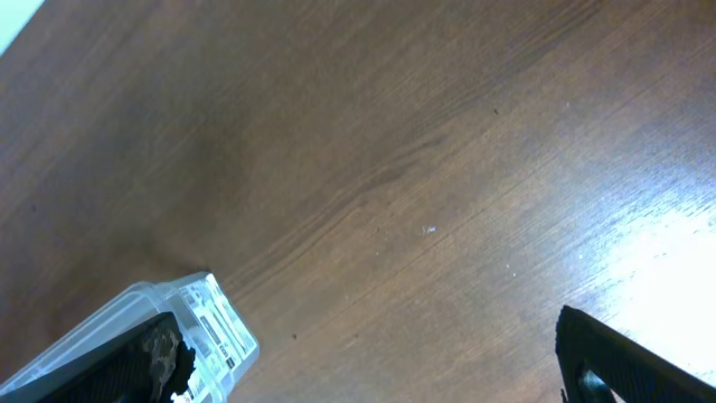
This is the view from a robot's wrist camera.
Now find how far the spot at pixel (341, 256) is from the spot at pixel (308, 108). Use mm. 154 millimetres
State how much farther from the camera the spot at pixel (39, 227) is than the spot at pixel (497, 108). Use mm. 111 millimetres
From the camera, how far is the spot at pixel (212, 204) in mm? 393 millimetres
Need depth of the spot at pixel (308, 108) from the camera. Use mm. 366 millimetres
